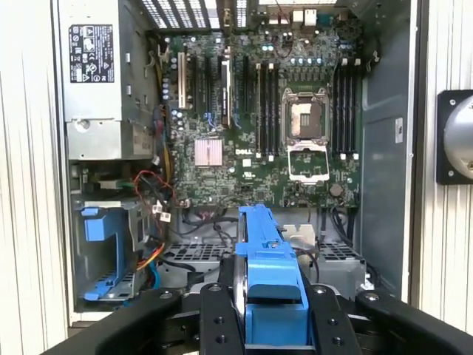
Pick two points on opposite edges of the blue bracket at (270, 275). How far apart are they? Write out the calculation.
Physical size ≈ 1.8 cm
Edge pixels: (247, 278), (300, 272)
Apparent size = sqrt((300 - 247)^2 + (278 - 272)^2) = 53 px
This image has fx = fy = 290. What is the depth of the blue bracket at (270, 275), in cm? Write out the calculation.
Depth = focal length * physical size / apparent size = 290 * 1.8 / 53 = 9.8 cm
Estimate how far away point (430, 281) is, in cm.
51.1
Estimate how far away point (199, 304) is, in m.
0.103
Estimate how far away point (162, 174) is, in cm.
42.5
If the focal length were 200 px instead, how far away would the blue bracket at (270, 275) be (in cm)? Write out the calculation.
Depth = focal length * physical size / apparent size = 200 * 1.8 / 53 = 6.8 cm
